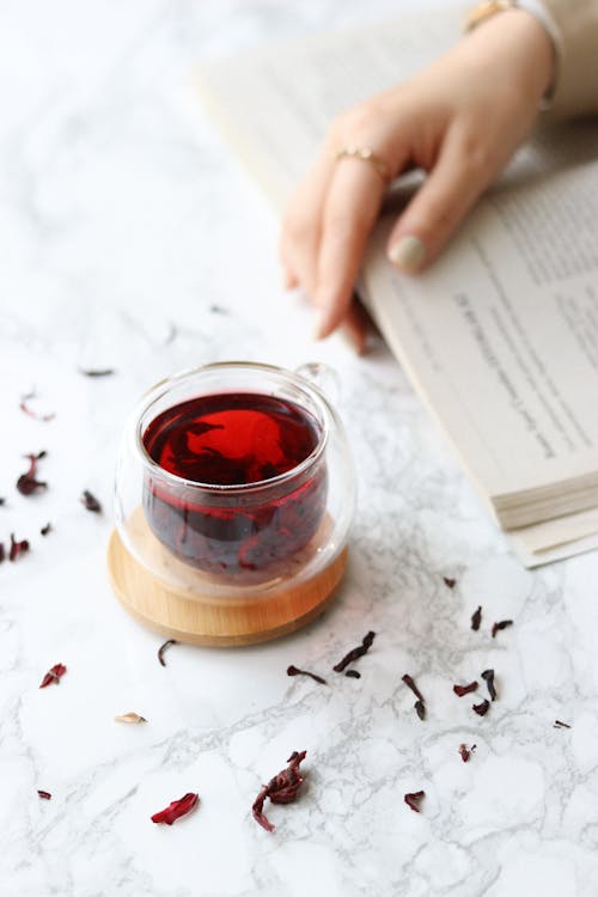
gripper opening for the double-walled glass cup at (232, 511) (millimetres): 90
